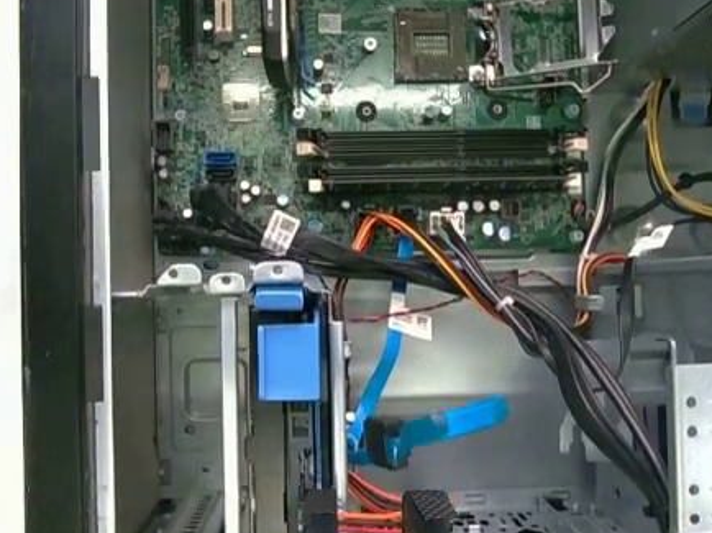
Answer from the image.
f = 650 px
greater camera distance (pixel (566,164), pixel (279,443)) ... pixel (566,164)
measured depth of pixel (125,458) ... 12 inches
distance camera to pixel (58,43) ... 8 inches
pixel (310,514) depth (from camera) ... 6 inches
